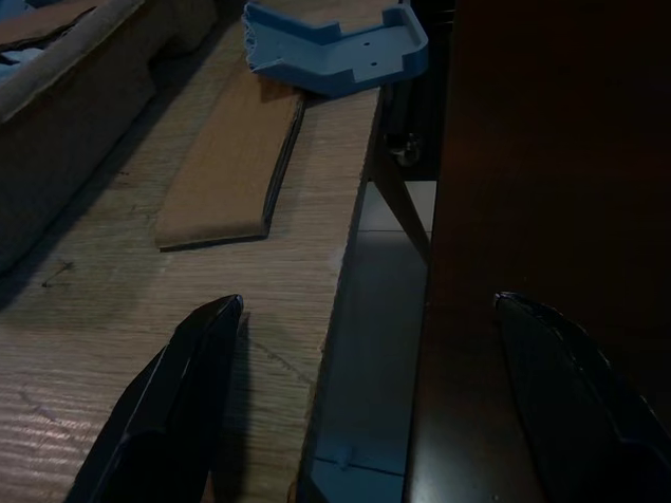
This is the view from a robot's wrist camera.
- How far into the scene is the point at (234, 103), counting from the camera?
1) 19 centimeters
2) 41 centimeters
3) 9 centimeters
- 1
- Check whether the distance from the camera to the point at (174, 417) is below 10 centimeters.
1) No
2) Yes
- 2
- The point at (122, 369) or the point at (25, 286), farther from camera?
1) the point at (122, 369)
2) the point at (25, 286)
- 2
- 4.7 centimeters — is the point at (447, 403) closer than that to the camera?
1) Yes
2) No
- 2
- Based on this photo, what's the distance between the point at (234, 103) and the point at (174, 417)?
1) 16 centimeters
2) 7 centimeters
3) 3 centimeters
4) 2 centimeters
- 1
